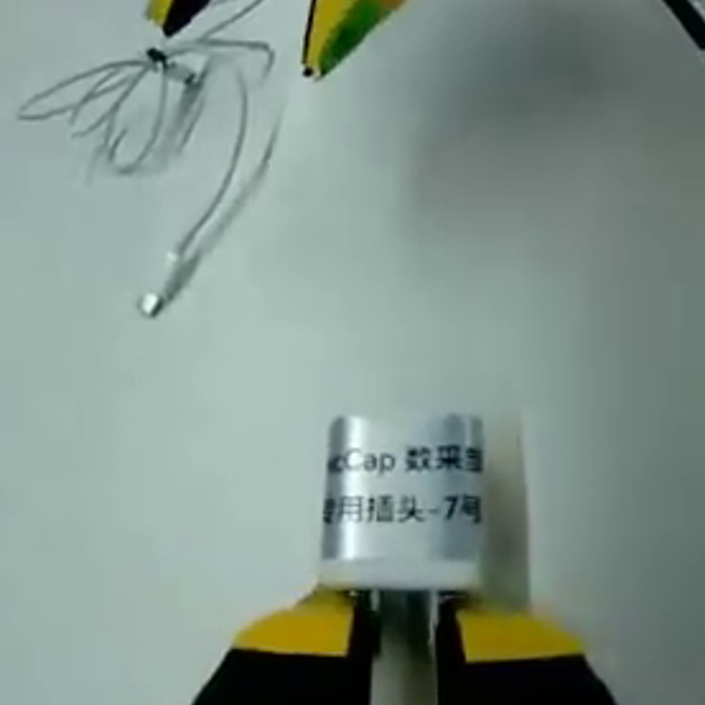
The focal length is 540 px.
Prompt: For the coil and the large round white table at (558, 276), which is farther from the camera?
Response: the coil

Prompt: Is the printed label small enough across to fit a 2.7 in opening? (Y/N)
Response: Y

